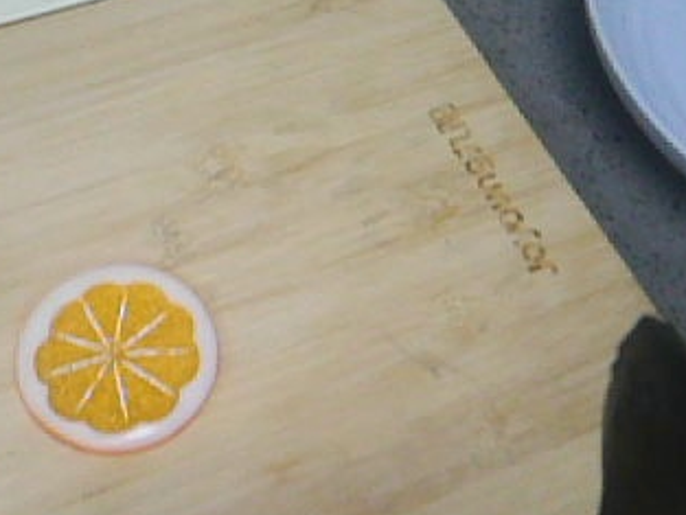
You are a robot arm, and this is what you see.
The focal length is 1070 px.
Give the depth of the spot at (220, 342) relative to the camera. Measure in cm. Approximately 31 cm.
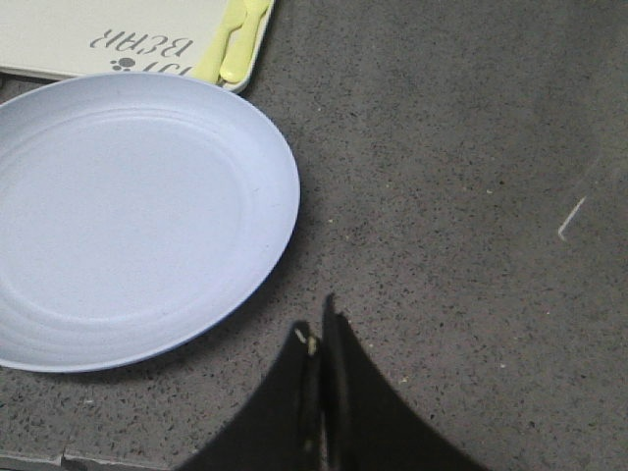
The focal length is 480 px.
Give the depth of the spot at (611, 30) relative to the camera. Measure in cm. Approximately 49 cm.
